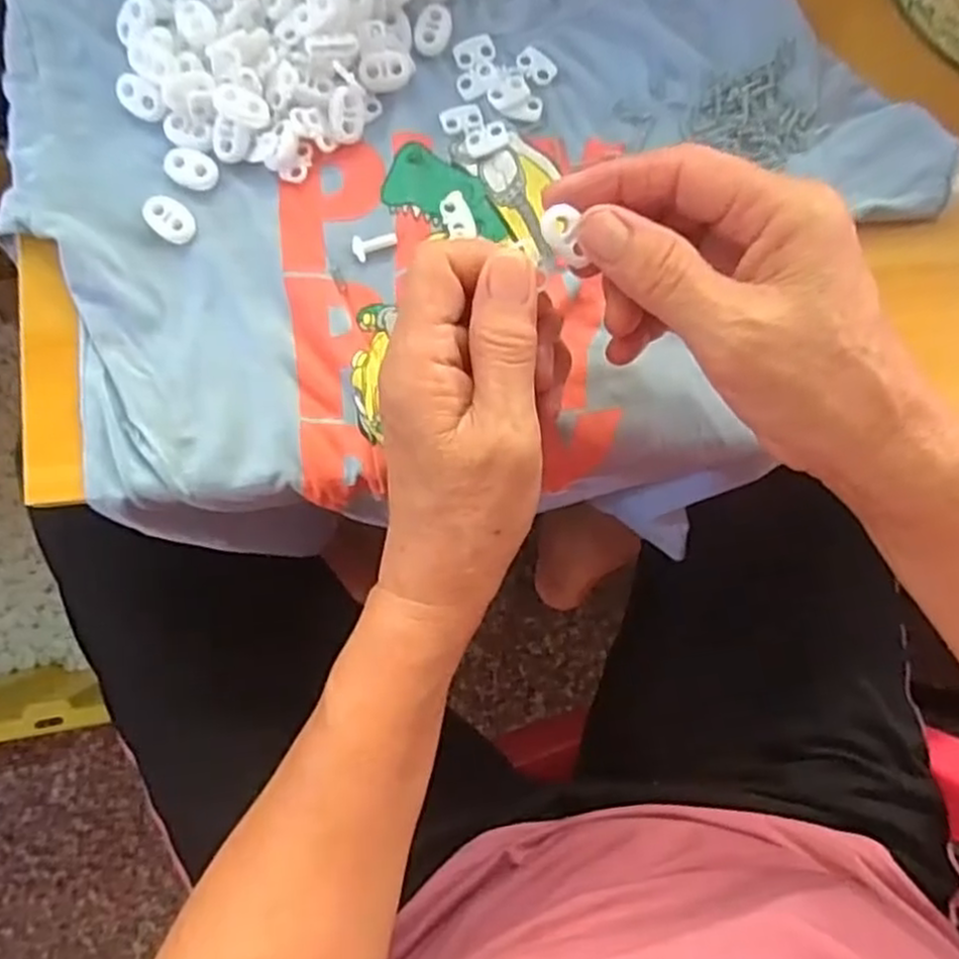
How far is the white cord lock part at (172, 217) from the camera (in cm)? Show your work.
Endpoints: (146, 200), (193, 238)
Physical span ≈ 2.6 cm
Span in pixels = √((193 - 146)² + (238 - 200)²) = 60 px
Focal length ≈ 760 px
Distance = focal length × physical span / span in pixels = 760 × 2.6 / 60 = 32.9 cm
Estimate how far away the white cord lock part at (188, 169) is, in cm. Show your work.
Endpoints: (163, 168), (218, 168)
Physical span ≈ 2.3 cm
Span in pixels = 218 - 163 = 55 px
Distance = focal length × physical span / span in pixels = 760 × 2.3 / 55 = 31.8 cm
